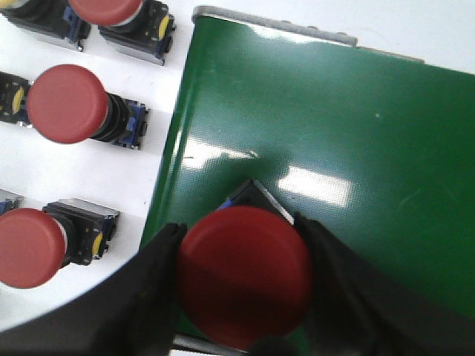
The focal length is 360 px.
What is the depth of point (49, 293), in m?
0.245
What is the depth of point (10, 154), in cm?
24.9
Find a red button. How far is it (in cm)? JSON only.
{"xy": [245, 266], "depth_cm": 9.9}
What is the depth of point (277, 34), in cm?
17.2
